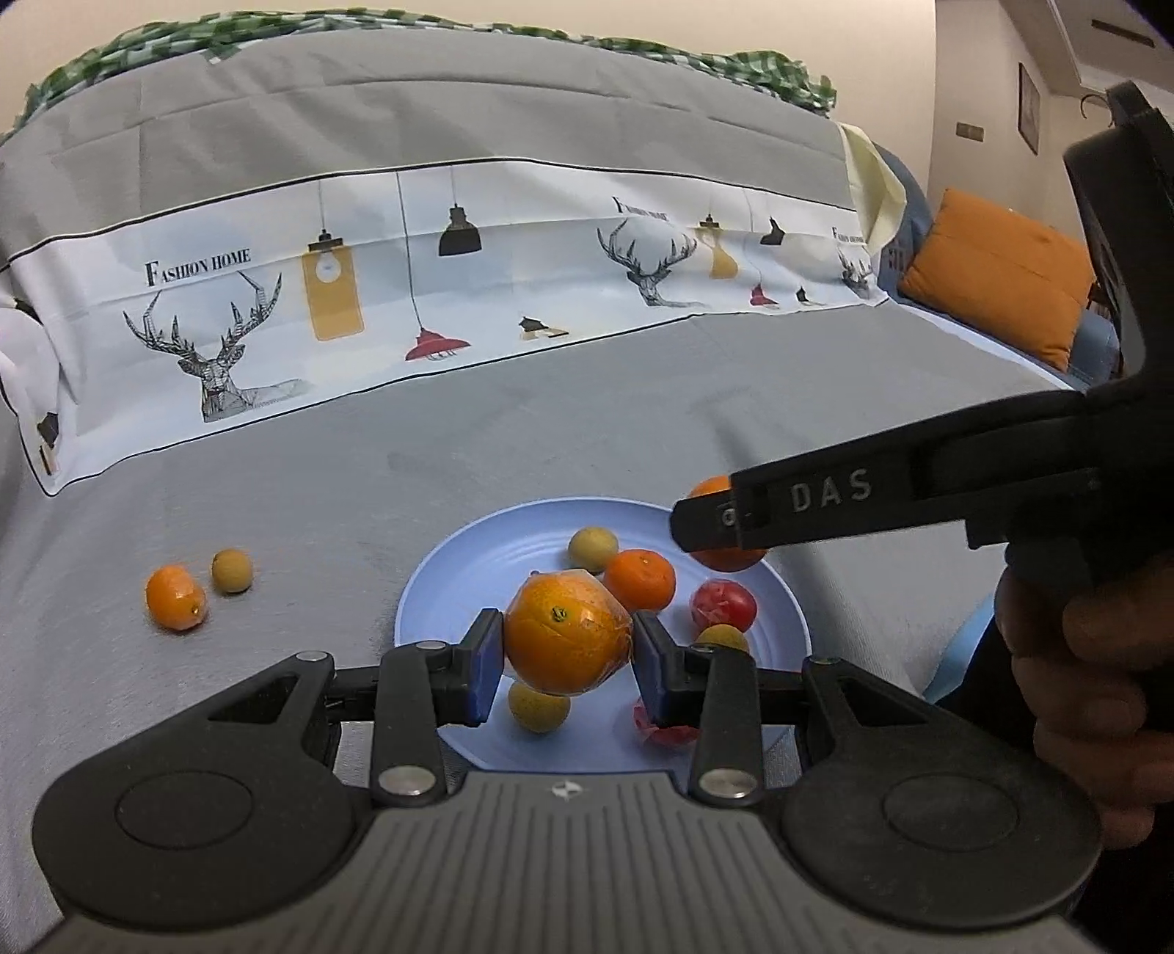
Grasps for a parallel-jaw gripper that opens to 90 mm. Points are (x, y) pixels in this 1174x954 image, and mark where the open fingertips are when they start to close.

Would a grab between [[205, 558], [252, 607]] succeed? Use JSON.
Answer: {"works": true}

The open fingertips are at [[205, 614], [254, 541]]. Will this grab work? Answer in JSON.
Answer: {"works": false, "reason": "blocked"}

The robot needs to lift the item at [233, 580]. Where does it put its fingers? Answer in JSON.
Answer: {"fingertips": [[202, 567], [270, 583]]}

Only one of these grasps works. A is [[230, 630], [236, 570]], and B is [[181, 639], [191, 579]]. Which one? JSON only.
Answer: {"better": "B", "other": "misses"}

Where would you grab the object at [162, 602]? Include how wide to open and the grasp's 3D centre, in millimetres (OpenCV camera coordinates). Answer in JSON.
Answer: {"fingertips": [[141, 621], [218, 598]], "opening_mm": 54, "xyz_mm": [-223, 67, 244]}

